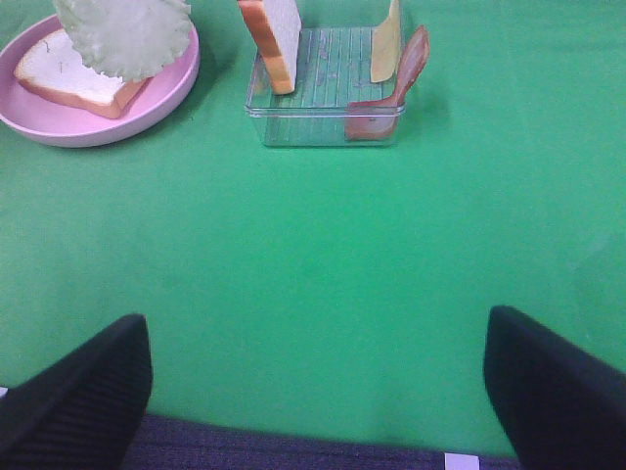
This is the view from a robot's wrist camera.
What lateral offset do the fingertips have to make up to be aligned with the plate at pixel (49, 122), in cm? It's 24.2 cm to the left.
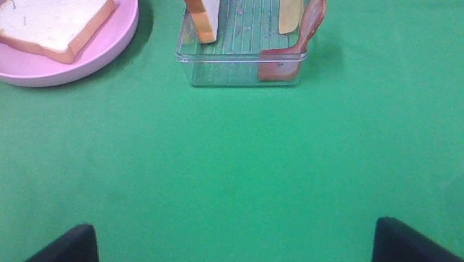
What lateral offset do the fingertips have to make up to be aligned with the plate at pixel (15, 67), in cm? It's 24.2 cm to the left.
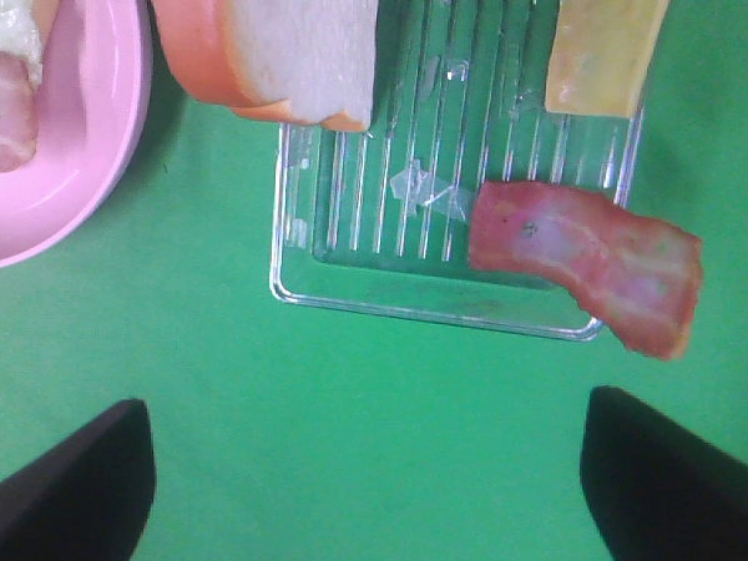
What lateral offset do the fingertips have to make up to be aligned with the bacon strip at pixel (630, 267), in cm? It's 9.7 cm to the right.
